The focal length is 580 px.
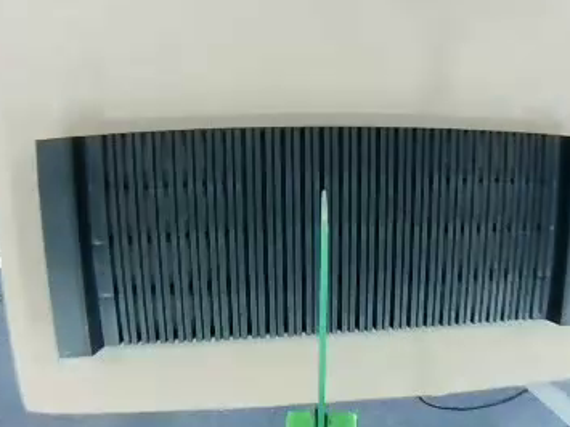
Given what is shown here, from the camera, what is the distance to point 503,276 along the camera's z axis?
501 millimetres

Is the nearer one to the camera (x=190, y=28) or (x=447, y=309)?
(x=190, y=28)

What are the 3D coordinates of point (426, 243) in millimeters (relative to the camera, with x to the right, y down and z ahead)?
(123, 25, 490)

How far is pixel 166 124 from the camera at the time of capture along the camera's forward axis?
0.471 metres

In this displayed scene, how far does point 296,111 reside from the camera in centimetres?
48.3

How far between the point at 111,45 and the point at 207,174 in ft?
0.455

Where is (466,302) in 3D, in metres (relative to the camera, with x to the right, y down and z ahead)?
(0.166, 0.079, 0.501)

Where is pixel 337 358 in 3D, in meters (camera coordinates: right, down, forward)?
(0.049, 0.134, 0.517)

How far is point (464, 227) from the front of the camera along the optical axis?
1.610 feet

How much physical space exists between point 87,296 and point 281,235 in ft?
0.547

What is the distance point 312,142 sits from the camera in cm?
46.7

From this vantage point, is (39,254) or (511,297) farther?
(511,297)

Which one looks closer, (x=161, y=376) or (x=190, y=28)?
(x=190, y=28)

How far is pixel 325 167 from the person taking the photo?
469mm

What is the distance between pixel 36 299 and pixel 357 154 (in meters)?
0.308

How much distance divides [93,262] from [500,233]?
13.98 inches

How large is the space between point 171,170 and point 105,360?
7.27 inches

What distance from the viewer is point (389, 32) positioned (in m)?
0.482

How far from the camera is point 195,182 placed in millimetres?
463

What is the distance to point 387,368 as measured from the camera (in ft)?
1.722

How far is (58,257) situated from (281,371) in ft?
0.739
